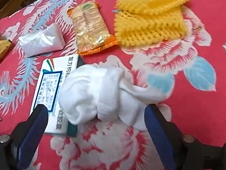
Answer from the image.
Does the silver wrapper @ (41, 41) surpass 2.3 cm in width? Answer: yes
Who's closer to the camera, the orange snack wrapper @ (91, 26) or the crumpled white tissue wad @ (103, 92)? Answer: the crumpled white tissue wad
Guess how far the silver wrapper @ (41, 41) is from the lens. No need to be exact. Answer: around 21 cm
